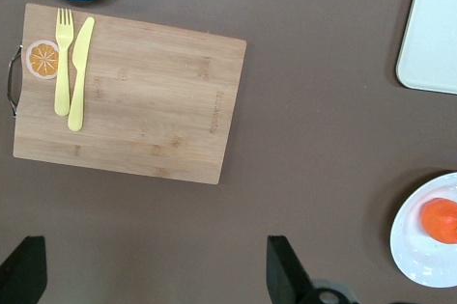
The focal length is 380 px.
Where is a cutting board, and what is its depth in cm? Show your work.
Pixel: (161, 83)
Edge pixels: (22, 80), (232, 113)
Size in pixels = √((232 - 22)² + (113 - 80)²) = 213 px
Actual size ≈ 32.6 cm
Depth = focal length × actual size / size in pixels = 380 × 32.6 / 213 = 58.2 cm
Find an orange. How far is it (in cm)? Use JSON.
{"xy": [446, 221], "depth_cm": 61.7}
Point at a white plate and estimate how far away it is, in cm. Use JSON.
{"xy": [436, 264], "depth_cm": 68.6}
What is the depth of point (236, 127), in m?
0.612
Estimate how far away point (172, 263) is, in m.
0.654
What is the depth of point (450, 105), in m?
0.633
